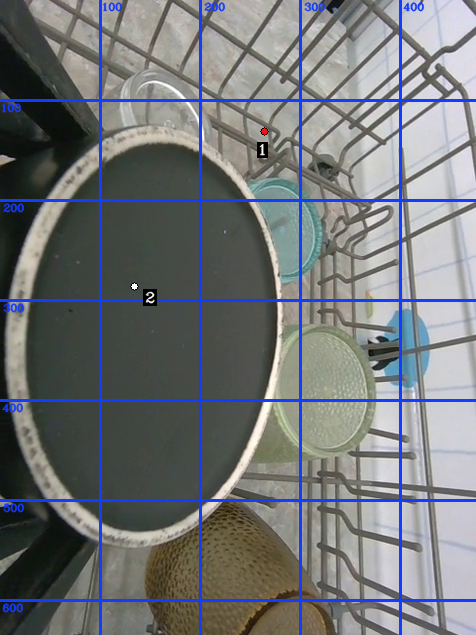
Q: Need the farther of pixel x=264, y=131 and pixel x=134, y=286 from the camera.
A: That's pixel x=264, y=131.
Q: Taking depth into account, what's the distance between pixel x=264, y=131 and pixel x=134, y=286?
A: Roughly 0.427 m.
